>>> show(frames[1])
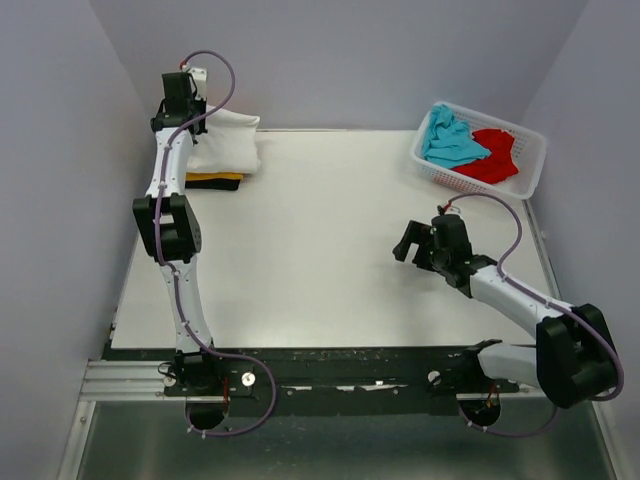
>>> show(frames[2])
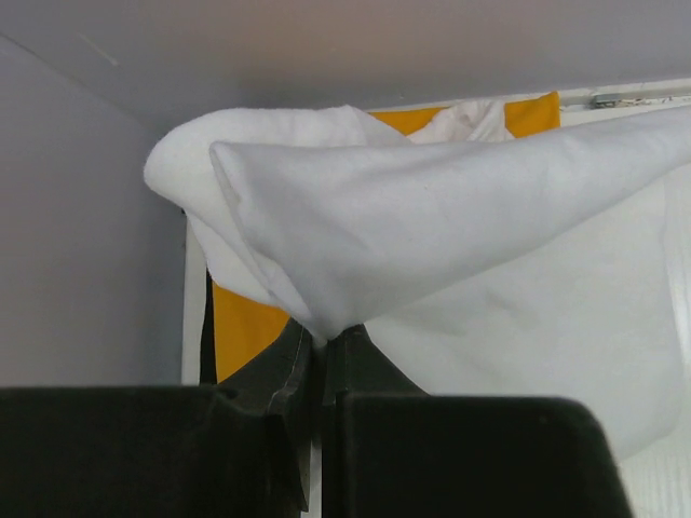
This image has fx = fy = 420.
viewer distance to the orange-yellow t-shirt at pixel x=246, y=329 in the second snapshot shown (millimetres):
278
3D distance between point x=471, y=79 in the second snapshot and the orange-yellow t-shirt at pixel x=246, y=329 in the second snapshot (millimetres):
228
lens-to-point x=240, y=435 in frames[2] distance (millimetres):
38
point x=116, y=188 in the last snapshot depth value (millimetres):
315
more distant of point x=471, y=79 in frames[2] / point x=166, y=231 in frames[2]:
point x=166, y=231 in frames[2]
